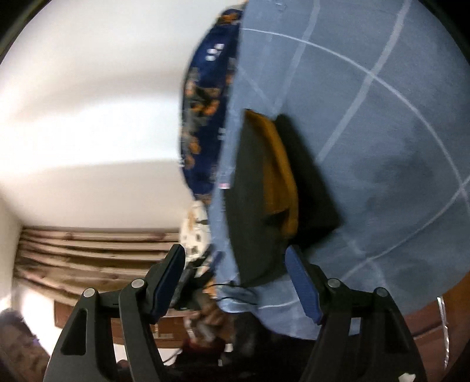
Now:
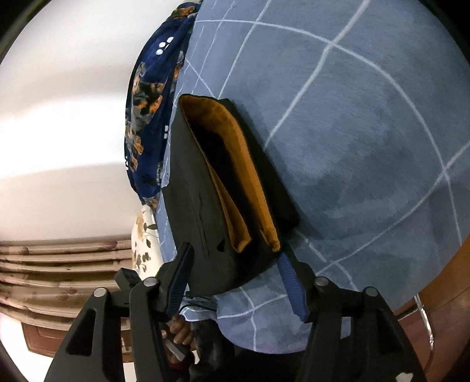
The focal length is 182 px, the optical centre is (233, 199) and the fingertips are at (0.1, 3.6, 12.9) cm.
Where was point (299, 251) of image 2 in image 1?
[340, 248]
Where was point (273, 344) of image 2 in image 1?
[310, 331]
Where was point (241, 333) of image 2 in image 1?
[281, 322]
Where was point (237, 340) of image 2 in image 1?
[276, 327]
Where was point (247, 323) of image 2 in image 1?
[288, 312]
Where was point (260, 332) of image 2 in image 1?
[300, 320]
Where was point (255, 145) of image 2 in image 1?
[304, 160]
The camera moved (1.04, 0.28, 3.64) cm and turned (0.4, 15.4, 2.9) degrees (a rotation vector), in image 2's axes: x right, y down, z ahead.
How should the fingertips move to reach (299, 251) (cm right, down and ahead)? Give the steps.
Match in image 1: (340, 248)
Lens distortion: too large to triangulate
Depth by eye ≈ 12.8 cm
Right of the camera ≈ 5.0 cm
Down from the camera ≈ 3.9 cm
Offset = (right, down, depth) - fingertips = (5.0, 3.9, 12.8) - (0.1, 3.6, 12.9) = (4.9, 0.3, -0.1) cm
Would closing now pinch that exact spot? maybe
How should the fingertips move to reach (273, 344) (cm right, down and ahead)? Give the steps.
Match in image 1: (310, 331)
Lens distortion: too large to triangulate
Depth by eye ≈ 14.2 cm
Right of the camera ≈ 4.1 cm
Down from the camera ≈ 15.2 cm
Offset = (right, down, depth) - fingertips = (4.1, 15.2, 14.2) - (0.1, 3.6, 12.9) = (4.0, 11.6, 1.3) cm
Would closing now pinch that exact spot? no
